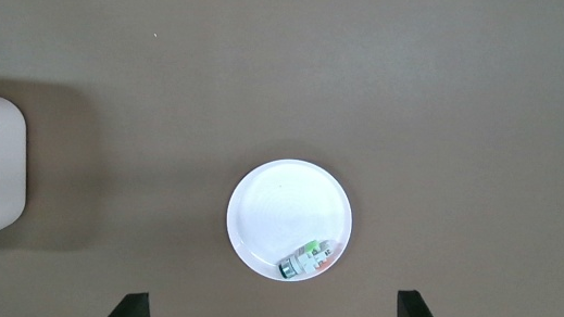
the depth at the white plate at (272,205)? Answer in a sentence. -> The white plate at (272,205) sits 25.0 inches from the camera.
Planning a pinch grasp on the white plate at (272,205): how wide is it? Answer in a sentence. -> The estimated width of the white plate at (272,205) is 7.3 inches.
